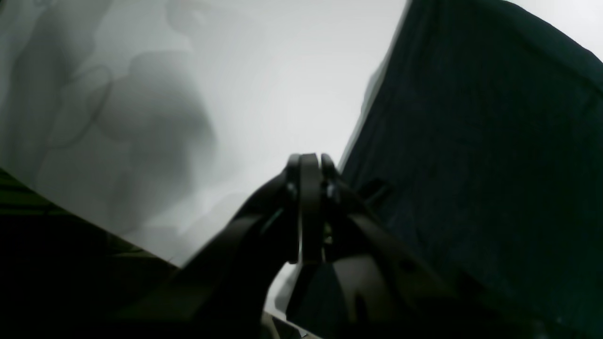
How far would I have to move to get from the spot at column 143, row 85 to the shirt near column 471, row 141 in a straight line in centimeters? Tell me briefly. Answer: Straight line: 29.4 cm.
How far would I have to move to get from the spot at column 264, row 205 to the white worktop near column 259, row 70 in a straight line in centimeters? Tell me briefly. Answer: Straight line: 17.7 cm.
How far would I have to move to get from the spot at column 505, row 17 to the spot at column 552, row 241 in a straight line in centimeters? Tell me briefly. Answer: Straight line: 20.4 cm.
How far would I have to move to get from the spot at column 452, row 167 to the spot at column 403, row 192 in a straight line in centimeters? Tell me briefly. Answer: Straight line: 4.8 cm.
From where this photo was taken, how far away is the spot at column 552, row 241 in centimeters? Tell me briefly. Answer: Estimated at 21.2 cm.
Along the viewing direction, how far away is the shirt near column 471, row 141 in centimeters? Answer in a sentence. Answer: I'd estimate 22.3 cm.
